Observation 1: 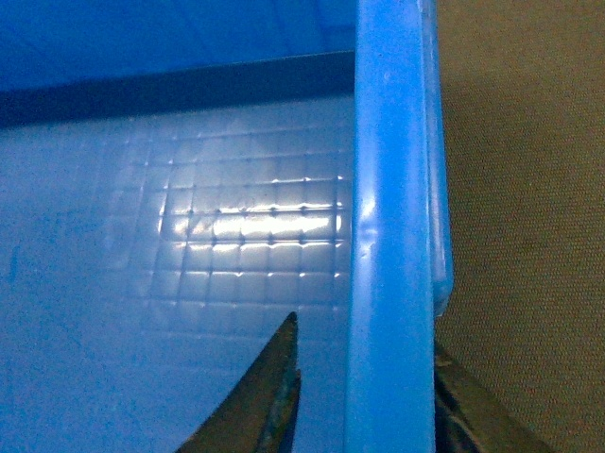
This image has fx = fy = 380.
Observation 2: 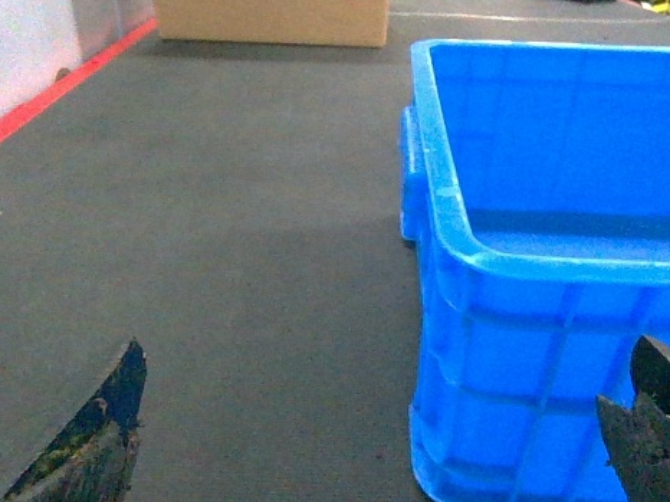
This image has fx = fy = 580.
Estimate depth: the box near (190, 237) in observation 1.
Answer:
The box near (190, 237) in observation 1 sits about 256 mm away.
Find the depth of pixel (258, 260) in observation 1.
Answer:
About 243 mm.
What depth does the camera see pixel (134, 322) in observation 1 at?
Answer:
Its depth is about 245 mm.
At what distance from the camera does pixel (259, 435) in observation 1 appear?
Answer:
Around 62 mm.
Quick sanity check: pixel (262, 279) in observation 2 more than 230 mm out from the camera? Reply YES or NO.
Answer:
YES
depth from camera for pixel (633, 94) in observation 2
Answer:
485 mm or so.
